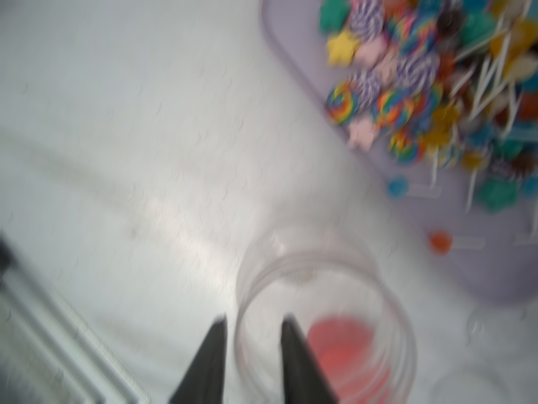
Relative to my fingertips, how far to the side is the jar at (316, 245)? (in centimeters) 5.5 cm right
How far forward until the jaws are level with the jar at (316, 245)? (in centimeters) 10.1 cm
